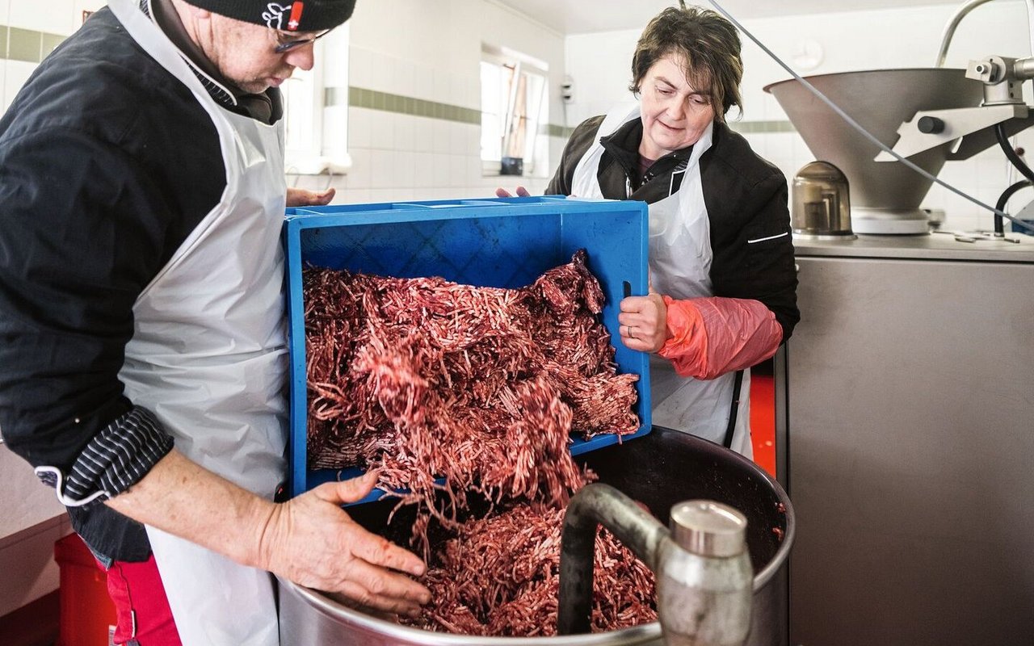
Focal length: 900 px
how much farther the blue plastic crate at (x=472, y=262) is than point (x=14, y=275) = 479 millimetres.
the striped sleeve cuff at (x=111, y=460) distance from lens = 853 millimetres.
point (x=790, y=429) to the metal pipe at (x=584, y=545) depth separation = 900 millimetres.
point (x=235, y=161) depth from viewpoint = 914 millimetres.
point (x=113, y=451) depth = 854 millimetres.
dist the metal pipe at (x=584, y=545) to the blue plastic crate at (x=472, y=262) = 532 millimetres.
dist point (x=113, y=451) to point (x=14, y=275) = 184 millimetres.
distance from point (x=790, y=429) to the striped sleeve cuff at (x=111, y=460) = 1293 millimetres.
